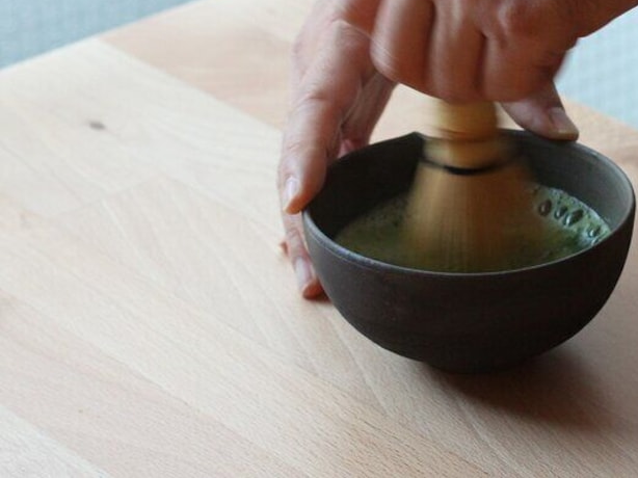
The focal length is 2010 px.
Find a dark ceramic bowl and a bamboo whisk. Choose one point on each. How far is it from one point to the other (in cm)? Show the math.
Dark ceramic bowl: pixel (469, 300), depth: about 72.4 cm
Bamboo whisk: pixel (469, 196), depth: about 77.8 cm
Difference in the image plane: about 3.7 cm
Depth difference = 77.8 - 72.4 = 5.4 cm
Distance = sqrt(difference in the image plane^2 + depth difference^2) = sqrt(3.7^2 + 5.4^2) = 6.5 cm
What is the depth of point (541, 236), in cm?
79.8
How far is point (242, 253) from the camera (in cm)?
85.7
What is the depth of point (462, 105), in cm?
75.8
